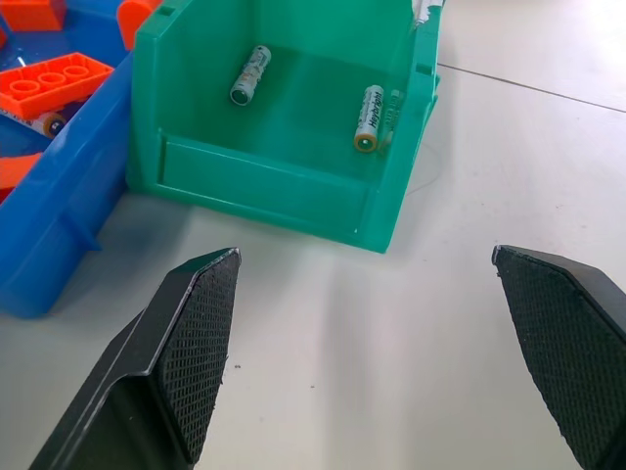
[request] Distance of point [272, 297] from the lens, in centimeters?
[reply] Looks like 18.0 cm.
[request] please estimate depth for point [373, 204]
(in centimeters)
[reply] Maybe 17.4 cm.
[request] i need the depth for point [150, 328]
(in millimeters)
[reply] 63 mm.
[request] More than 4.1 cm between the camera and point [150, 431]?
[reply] yes
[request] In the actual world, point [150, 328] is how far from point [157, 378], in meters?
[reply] They're about 0.009 m apart.
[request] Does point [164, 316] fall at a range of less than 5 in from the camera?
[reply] yes
